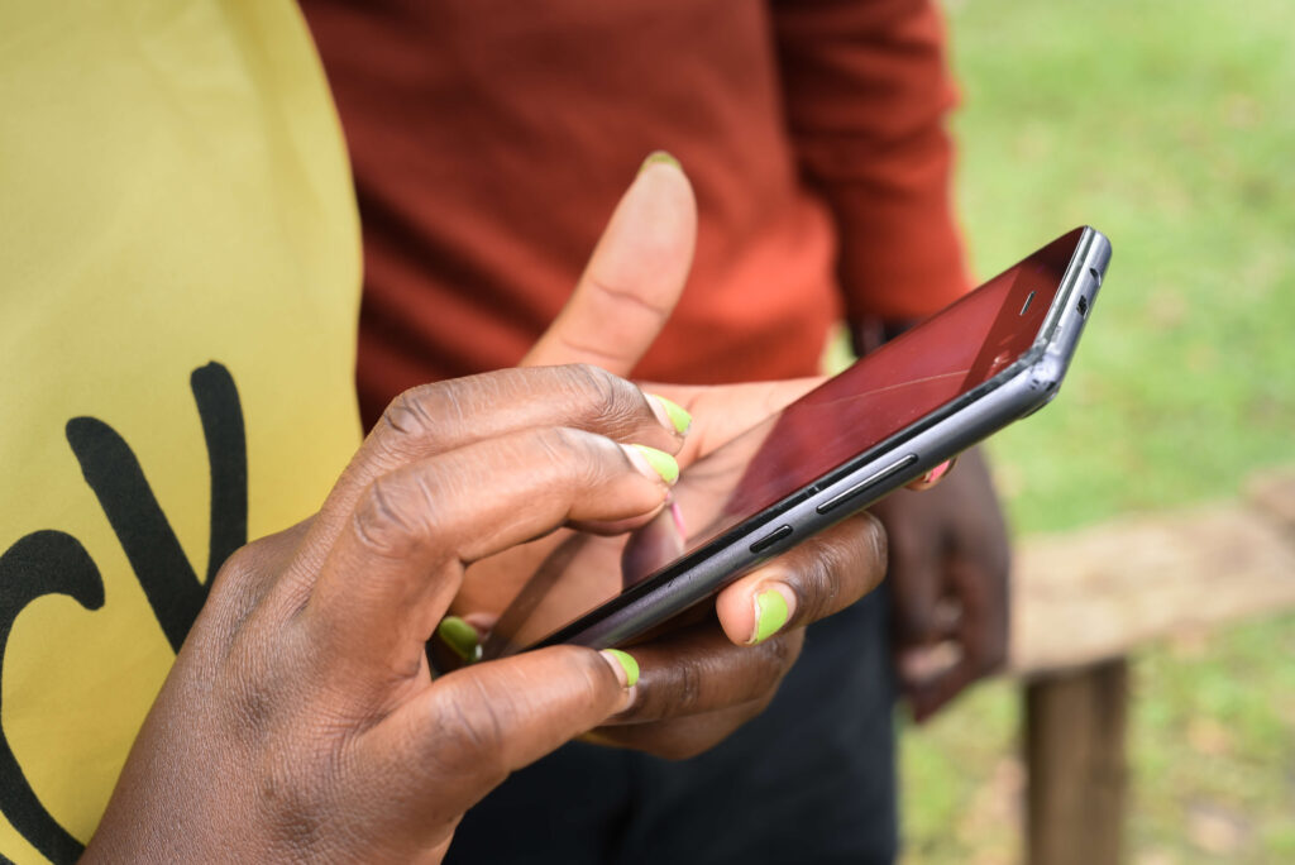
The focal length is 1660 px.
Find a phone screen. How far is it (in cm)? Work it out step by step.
Location: (830, 431)
Edge pixels: (503, 639), (1079, 234)
Apparent size = sqrt((1079 - 503)**2 + (639 - 234)**2) = 704 px
Real size ~ 13.0 cm
Distance = focal length * real size / apparent size = 1660 * 13.0 / 704 = 30.7 cm
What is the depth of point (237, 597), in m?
0.274
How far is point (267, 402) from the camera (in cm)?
30.5
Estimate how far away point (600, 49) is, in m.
0.392
